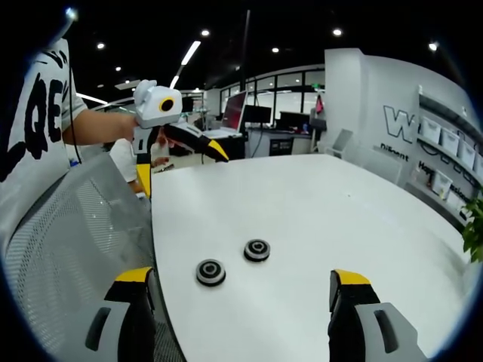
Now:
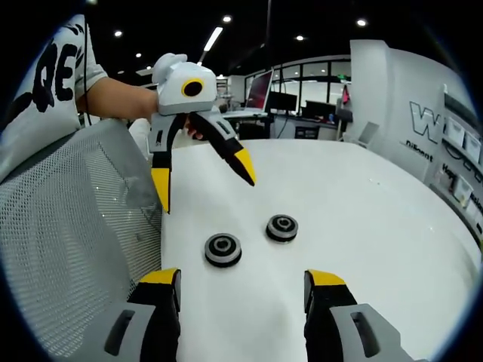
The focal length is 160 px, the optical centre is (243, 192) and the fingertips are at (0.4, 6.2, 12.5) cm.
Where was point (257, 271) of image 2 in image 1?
[240, 287]
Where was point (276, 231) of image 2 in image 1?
[252, 254]
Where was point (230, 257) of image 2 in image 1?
[216, 278]
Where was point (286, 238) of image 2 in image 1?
[261, 259]
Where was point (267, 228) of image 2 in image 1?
[244, 251]
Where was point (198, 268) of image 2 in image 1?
[191, 287]
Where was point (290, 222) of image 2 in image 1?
[263, 245]
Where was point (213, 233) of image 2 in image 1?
[201, 259]
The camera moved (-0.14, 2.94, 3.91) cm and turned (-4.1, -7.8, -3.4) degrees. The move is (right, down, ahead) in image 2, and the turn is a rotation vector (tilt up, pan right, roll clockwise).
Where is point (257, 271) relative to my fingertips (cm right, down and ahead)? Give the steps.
In image 1: (240, 287)
Lens distortion: too large to triangulate
Estimated depth ≈ 16.6 cm
Right of the camera ≈ 1.7 cm
Down from the camera ≈ 8.9 cm
Offset = (right, down, depth) - fingertips = (1.7, 8.9, 16.6) - (0.4, 6.2, 12.5) = (1.3, 2.7, 4.1) cm
Between the fingers? no
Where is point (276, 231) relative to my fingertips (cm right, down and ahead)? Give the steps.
In image 1: (252, 254)
Lens distortion: too large to triangulate
Estimated depth ≈ 19.7 cm
Right of the camera ≈ 4.3 cm
Down from the camera ≈ 5.0 cm
Offset = (right, down, depth) - fingertips = (4.3, 5.0, 19.7) - (0.4, 6.2, 12.5) = (3.9, -1.2, 7.2) cm
Between the fingers? no
